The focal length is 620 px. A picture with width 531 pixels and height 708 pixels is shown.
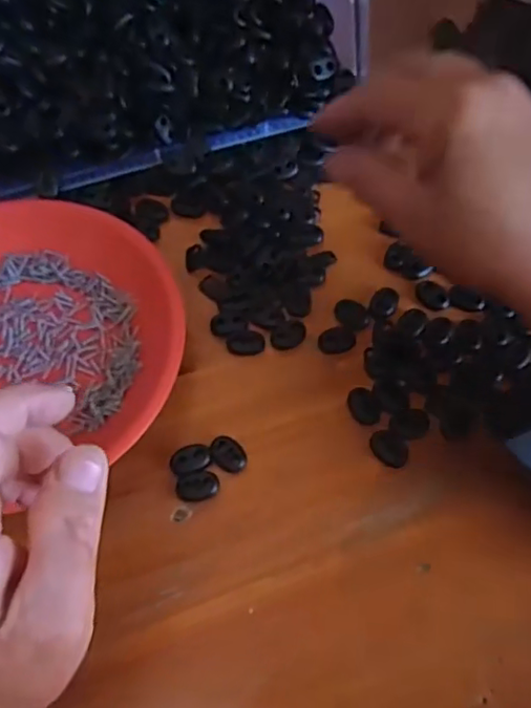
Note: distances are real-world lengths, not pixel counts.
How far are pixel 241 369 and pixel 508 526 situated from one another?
0.17 m

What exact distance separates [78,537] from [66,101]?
1.039ft

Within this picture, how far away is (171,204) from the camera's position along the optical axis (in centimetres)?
42.3

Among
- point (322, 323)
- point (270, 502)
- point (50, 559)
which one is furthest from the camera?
point (322, 323)

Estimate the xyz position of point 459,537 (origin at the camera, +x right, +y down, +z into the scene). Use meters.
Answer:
(0.099, 0.093, 0.312)

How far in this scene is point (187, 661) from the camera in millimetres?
287

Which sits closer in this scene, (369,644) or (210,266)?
(369,644)

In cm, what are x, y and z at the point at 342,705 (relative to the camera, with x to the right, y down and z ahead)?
(3.5, 16.1, 27.9)

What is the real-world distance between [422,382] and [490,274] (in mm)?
115

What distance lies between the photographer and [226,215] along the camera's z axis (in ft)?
1.34

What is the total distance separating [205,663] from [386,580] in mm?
95

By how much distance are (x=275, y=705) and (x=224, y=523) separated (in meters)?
0.09

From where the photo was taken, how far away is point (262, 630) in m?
0.29

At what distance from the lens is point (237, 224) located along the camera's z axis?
15.64 inches

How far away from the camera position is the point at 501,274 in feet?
0.82

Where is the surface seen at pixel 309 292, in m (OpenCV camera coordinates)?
(0.027, -0.038, 0.385)

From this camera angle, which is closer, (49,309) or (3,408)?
(3,408)

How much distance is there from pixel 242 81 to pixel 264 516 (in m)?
0.29

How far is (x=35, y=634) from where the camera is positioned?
18.7 cm

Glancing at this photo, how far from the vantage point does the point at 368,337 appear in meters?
0.37

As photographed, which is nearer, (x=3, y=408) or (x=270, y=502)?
(x=3, y=408)

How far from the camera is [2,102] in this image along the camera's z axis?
0.41 metres

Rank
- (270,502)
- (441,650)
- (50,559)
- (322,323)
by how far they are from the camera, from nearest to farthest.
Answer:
(50,559), (441,650), (270,502), (322,323)
